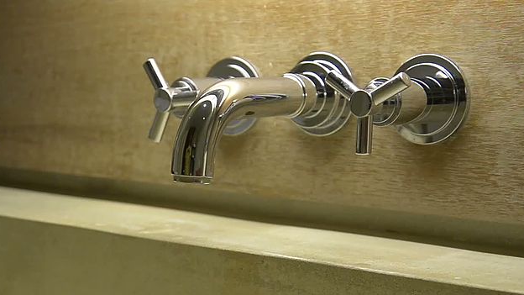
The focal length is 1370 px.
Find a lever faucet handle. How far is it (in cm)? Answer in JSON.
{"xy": [367, 102], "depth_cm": 92.1}
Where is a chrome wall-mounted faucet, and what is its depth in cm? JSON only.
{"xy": [305, 102], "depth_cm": 99.6}
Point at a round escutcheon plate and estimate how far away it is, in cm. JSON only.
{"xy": [438, 98], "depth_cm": 99.6}
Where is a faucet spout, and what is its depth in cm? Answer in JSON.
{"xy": [230, 110], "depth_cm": 92.4}
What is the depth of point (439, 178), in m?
1.031
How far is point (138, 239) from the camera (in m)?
1.051
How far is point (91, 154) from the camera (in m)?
1.244
